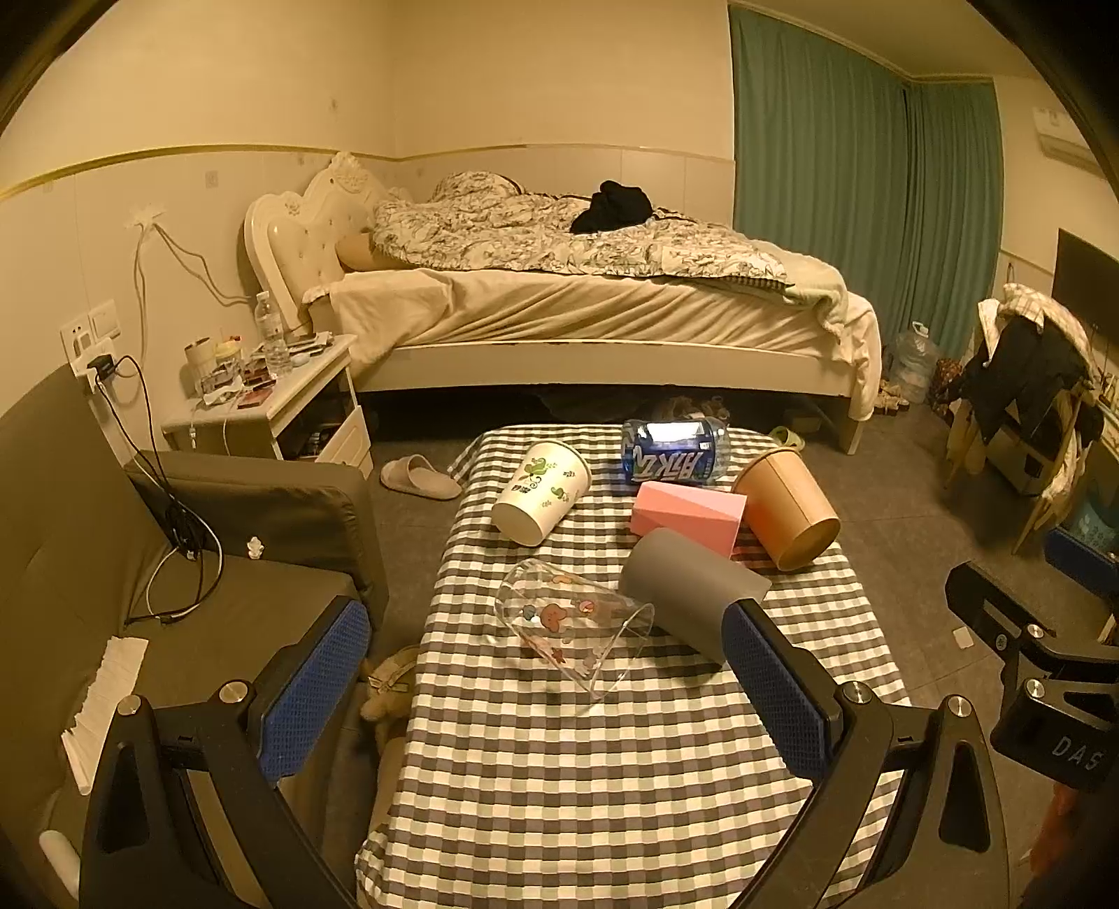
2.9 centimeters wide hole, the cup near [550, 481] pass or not No
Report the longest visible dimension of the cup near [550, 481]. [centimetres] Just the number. 10.0
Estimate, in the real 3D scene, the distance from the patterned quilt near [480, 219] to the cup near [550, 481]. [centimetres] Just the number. 156.0
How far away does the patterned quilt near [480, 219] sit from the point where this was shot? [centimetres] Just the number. 149.9
